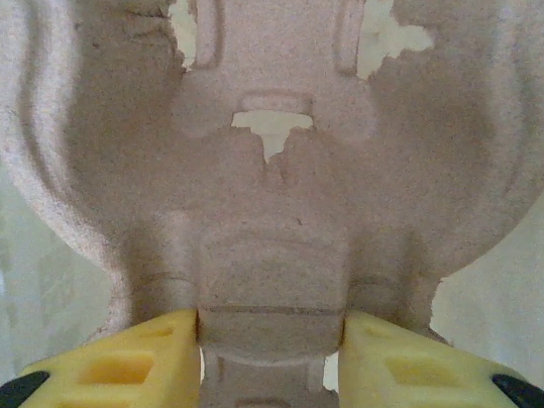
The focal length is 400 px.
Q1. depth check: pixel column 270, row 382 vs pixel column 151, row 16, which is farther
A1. pixel column 270, row 382

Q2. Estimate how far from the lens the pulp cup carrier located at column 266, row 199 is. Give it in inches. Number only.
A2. 3.2

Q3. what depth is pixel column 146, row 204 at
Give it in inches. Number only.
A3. 3.3

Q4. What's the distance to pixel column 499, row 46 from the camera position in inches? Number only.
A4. 2.7

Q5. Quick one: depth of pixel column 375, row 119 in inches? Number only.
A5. 3.5

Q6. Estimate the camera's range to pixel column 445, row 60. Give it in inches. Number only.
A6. 2.9

